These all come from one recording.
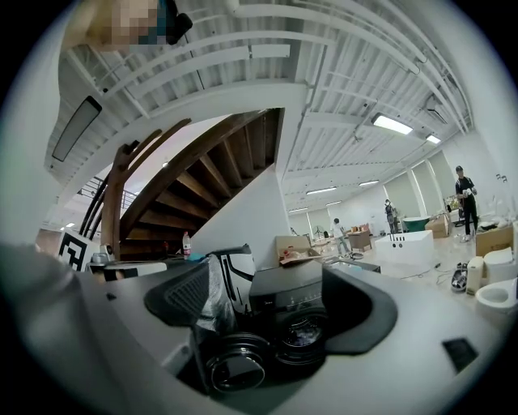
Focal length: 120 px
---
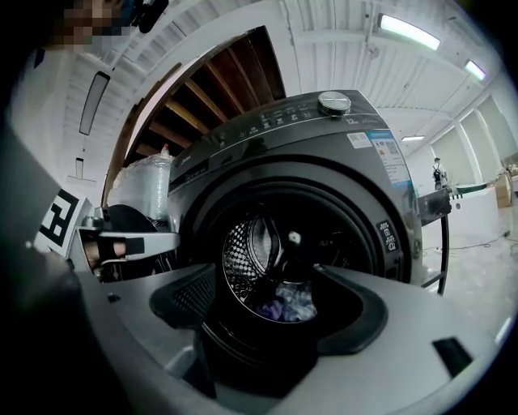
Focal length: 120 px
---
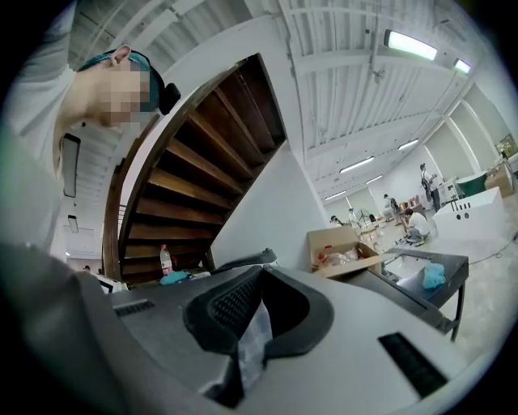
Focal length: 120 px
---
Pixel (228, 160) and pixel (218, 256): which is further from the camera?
pixel (218, 256)
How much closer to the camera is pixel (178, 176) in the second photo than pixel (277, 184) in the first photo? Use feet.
6.5
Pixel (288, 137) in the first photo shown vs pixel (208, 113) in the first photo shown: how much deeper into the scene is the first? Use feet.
1.8
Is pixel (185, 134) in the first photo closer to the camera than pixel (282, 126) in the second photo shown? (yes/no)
no
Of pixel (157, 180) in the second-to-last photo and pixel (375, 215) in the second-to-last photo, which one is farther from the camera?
pixel (157, 180) in the second-to-last photo
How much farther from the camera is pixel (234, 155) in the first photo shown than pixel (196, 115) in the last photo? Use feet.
2.5
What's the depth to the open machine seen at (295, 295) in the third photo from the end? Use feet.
1.9
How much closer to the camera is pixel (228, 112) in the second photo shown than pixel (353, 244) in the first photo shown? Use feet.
9.8
